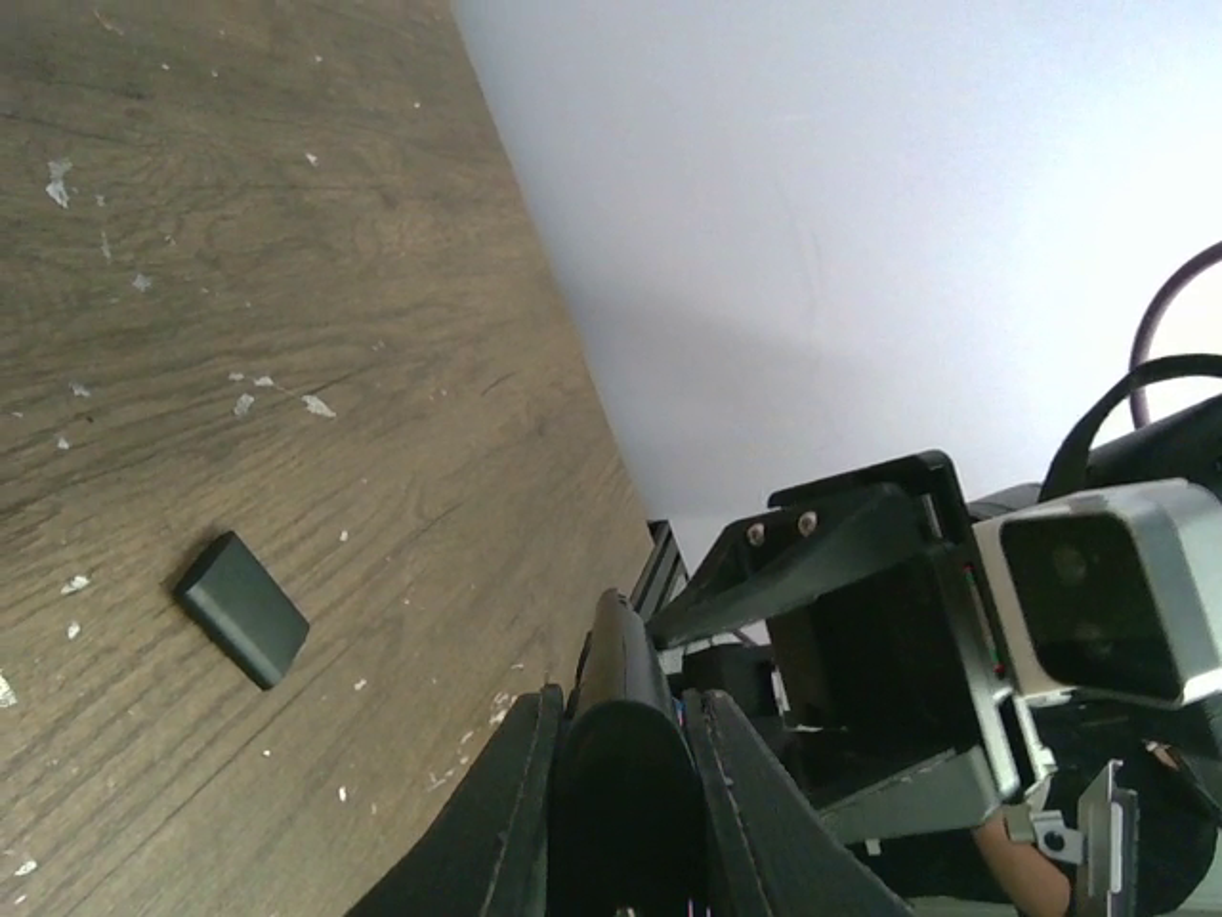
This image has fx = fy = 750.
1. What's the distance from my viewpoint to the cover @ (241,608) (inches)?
12.5 inches.
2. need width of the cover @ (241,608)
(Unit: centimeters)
3.7 centimeters.
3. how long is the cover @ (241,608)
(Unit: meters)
0.064 meters.
